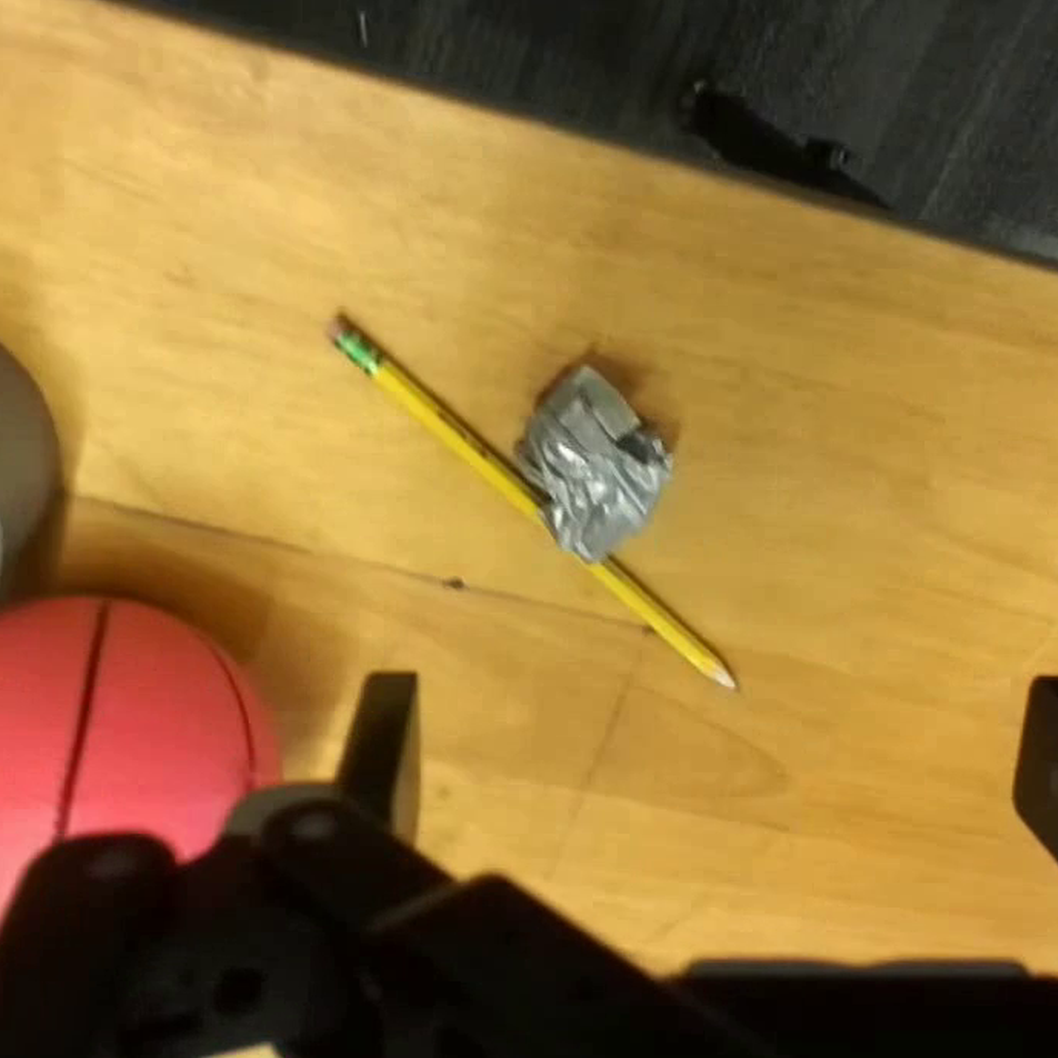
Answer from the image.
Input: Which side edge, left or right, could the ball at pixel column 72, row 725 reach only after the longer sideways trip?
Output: Right.
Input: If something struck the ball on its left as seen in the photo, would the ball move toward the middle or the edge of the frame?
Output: The middle.
